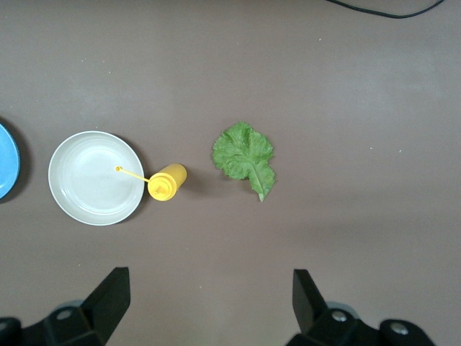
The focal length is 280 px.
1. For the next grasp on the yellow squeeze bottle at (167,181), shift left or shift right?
Left.
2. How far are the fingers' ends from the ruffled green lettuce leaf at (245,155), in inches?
16.7 inches.
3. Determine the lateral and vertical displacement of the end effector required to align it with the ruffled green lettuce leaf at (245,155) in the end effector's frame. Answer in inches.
Right by 1.7 inches, up by 2.0 inches.
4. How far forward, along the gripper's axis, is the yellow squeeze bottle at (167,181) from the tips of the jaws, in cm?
28.7 centimetres.
